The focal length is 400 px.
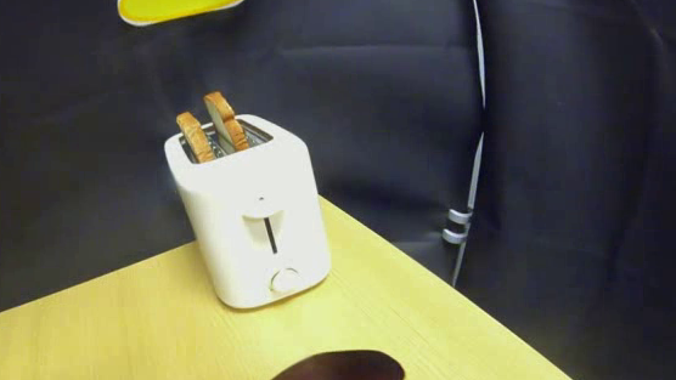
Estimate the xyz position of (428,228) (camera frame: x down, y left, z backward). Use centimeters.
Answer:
(6.8, -15.3, -63.8)

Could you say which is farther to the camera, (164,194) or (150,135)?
(164,194)

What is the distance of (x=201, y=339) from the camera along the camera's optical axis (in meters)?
0.326

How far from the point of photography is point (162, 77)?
0.386 metres

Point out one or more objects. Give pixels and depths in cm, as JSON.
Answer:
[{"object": "white toaster", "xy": [251, 208], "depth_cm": 30.9}]

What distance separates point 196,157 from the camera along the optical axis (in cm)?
35.9

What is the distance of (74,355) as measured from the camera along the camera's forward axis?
295mm

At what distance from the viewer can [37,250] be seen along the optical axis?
0.357m

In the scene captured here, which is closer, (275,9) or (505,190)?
(275,9)

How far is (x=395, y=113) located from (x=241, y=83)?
0.209 metres

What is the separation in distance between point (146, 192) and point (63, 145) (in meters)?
0.126

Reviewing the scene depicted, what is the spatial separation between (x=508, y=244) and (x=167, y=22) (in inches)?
21.74

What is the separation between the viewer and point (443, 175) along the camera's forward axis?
0.587 m

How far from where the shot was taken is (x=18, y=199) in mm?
321

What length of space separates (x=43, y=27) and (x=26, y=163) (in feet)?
0.556

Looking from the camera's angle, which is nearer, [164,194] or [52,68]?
[52,68]

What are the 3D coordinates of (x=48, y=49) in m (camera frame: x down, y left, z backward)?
(-0.169, 0.260, -0.279)

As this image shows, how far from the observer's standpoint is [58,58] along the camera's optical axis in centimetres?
29.3
